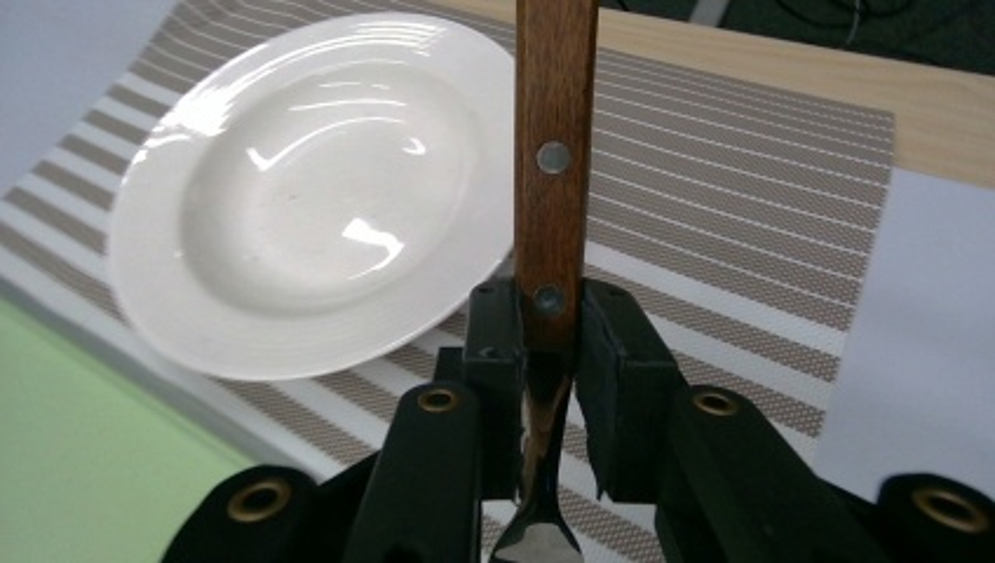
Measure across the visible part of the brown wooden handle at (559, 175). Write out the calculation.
Actual size ≈ 1.1 cm
Opposite edges: (517, 175), (587, 176)
Size in pixels = sqrt((587 - 517)^2 + (176 - 175)^2) = 70 px
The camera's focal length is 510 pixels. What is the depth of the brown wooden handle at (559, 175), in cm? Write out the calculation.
Depth = focal length * actual size / size in pixels = 510 * 1.1 / 70 = 8.0 cm
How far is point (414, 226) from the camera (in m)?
0.247
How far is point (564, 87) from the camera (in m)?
0.079
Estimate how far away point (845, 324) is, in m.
0.201
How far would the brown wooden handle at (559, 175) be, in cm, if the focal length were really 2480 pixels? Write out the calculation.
Depth = focal length * actual size / size in pixels = 2480 * 1.1 / 70 = 39.0 cm
